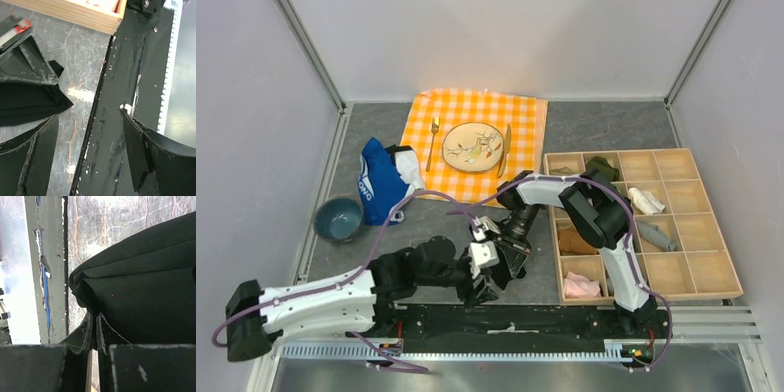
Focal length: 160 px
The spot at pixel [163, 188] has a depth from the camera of 2.8 in.
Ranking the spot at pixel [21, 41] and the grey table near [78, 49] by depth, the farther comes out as the grey table near [78, 49].
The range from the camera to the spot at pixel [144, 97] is 11.2 in.
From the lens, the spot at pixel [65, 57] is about 10.5 in away.
